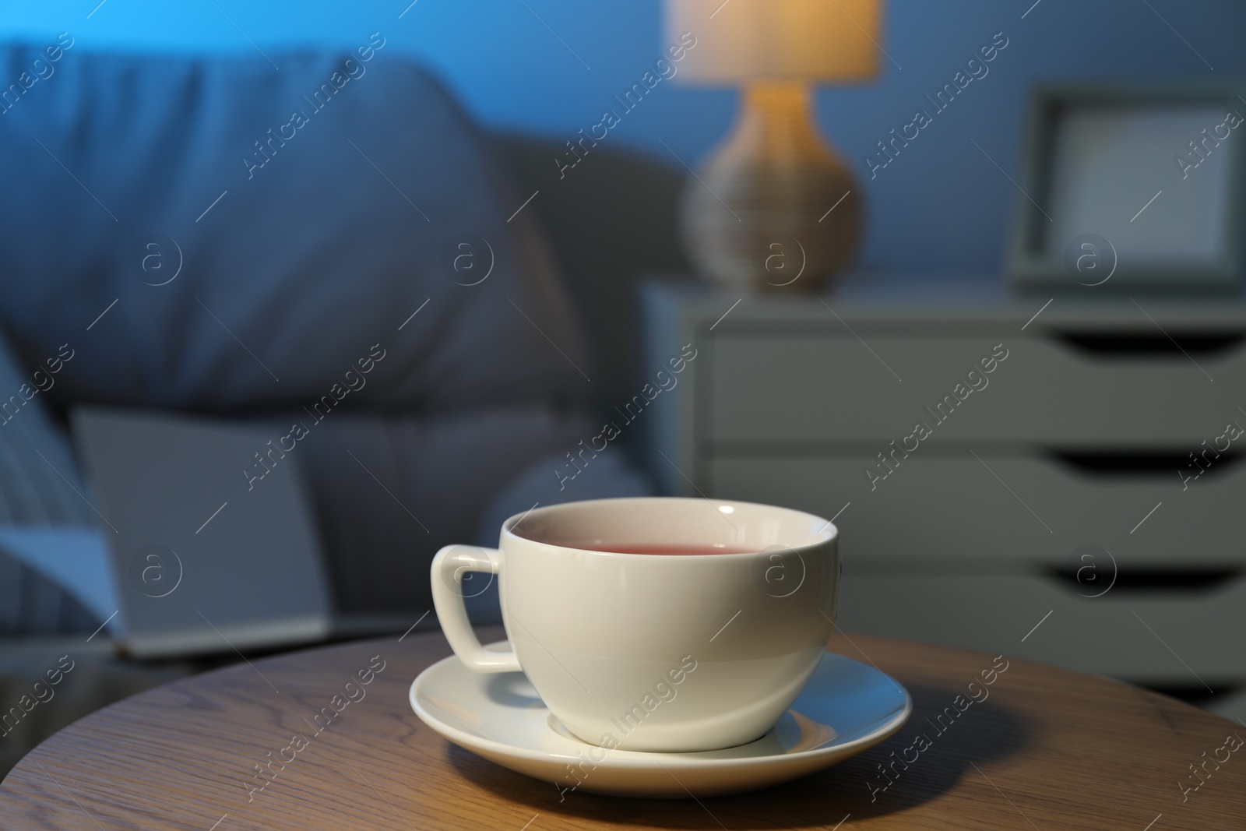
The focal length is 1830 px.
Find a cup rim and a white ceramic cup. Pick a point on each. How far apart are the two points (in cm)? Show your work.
Cup rim: at (718, 504), depth: about 60.1 cm
White ceramic cup: at (653, 617), depth: about 53.6 cm
Offset across the image: about 3.8 cm
Depth offset = 60.1 - 53.6 = 6.5 cm
Straight-line distance = sqrt(offset across the image^2 + depth offset^2) = sqrt(3.8^2 + 6.5^2) = 7.5 cm
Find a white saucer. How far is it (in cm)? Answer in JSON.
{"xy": [758, 764], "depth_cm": 52.5}
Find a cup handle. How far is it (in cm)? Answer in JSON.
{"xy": [458, 610], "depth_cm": 59.0}
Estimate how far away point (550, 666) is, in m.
0.552
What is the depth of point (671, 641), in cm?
53.6
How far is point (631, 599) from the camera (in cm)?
53.6
